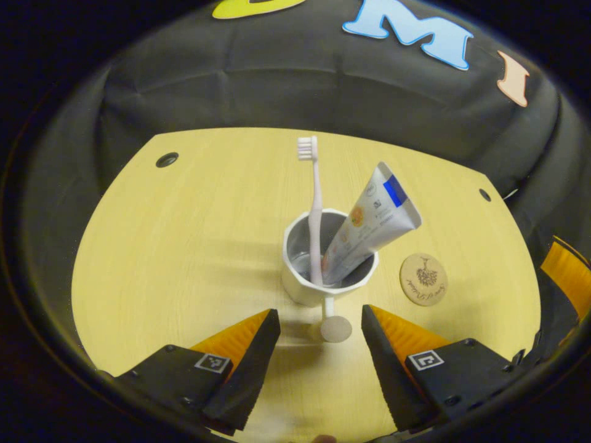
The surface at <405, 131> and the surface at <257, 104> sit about 45.8 cm from each other.
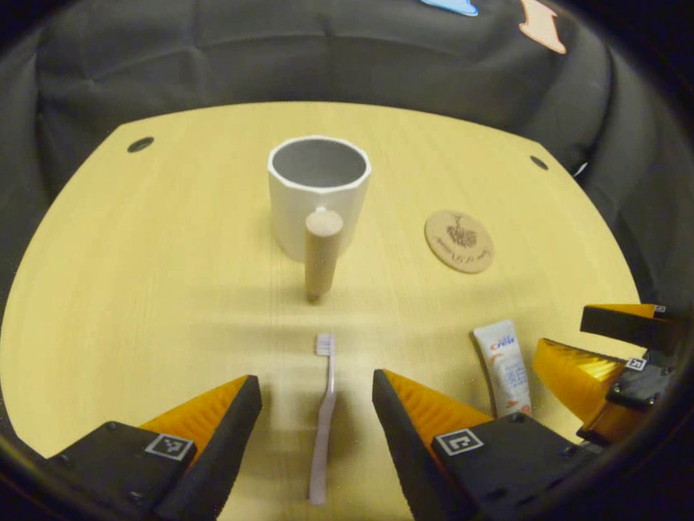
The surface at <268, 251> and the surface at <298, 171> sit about 10.0 cm from each other.
